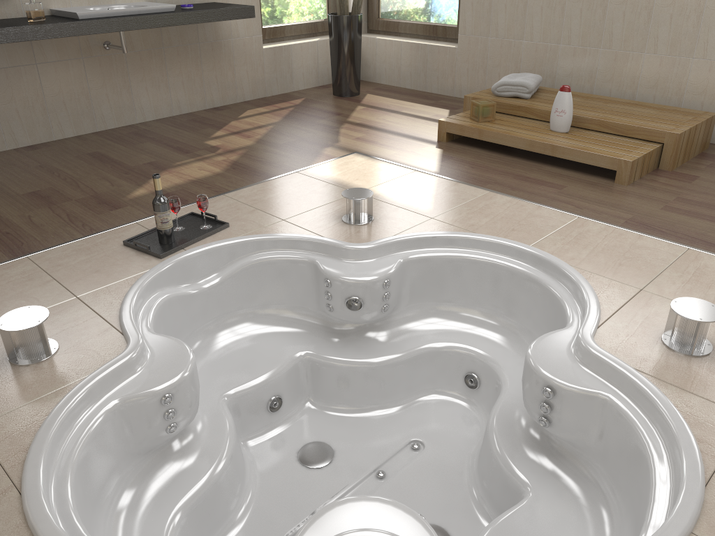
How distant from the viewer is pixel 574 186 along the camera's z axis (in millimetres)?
3311

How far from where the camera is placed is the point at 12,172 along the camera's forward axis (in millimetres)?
3608

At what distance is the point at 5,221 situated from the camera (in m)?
2.97

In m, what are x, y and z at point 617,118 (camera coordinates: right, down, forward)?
(1.55, -0.89, 3.70)

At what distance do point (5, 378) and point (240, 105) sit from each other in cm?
361

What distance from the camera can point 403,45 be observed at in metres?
5.46

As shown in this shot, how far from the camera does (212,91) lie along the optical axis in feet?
16.2

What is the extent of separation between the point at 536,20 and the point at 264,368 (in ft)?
11.2

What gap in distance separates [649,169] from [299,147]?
2092 mm

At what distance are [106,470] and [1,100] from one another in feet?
9.92

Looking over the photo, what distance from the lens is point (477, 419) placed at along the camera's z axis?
2.64 m

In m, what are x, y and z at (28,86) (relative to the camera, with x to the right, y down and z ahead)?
(-2.11, -1.17, 3.98)

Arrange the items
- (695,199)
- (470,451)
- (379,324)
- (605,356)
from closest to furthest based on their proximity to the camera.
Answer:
(605,356) → (470,451) → (379,324) → (695,199)

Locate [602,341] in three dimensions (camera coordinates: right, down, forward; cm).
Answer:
(80, 24, 203)

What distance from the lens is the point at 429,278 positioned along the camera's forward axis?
2.77m

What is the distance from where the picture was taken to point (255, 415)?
8.26 ft

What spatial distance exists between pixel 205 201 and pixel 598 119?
2.39 meters

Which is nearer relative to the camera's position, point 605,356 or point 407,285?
point 605,356

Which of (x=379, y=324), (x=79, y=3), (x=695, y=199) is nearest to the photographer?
(x=379, y=324)

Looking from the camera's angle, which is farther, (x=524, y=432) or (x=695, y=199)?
(x=695, y=199)

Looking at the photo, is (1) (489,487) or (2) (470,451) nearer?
(1) (489,487)

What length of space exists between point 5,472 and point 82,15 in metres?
3.05

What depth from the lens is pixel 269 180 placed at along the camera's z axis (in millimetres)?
3445
